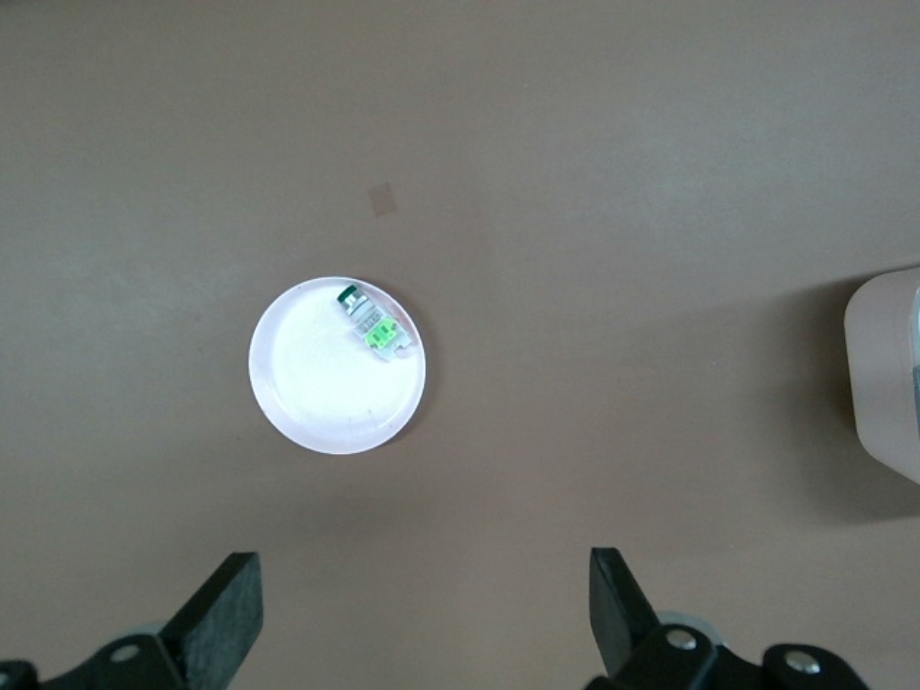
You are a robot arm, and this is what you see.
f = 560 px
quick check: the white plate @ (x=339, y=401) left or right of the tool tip left
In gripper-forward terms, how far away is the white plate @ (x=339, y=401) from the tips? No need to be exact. 43 centimeters
